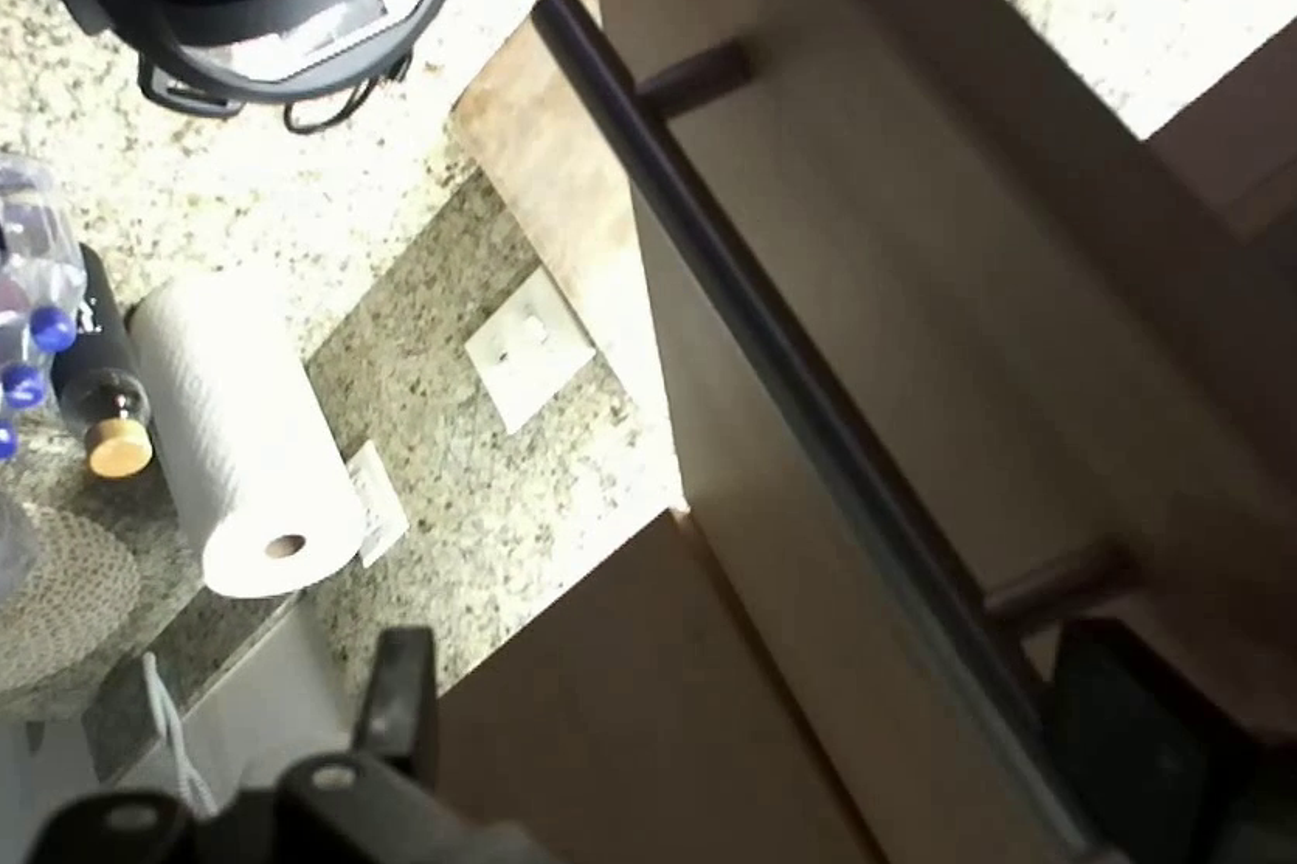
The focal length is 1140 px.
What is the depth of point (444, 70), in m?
1.033
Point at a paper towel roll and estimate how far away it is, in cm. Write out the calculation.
Pixel: (247, 433)
Edge pixels: (171, 282), (305, 589)
Span in pixels = sqrt((305 - 171)^2 + (589 - 282)^2) = 335 px
Real span ≈ 33.0 cm
Depth = focal length * real span / span in pixels = 1140 * 33.0 / 335 = 112.3 cm
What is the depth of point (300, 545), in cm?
108.9
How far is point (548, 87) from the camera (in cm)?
100.5
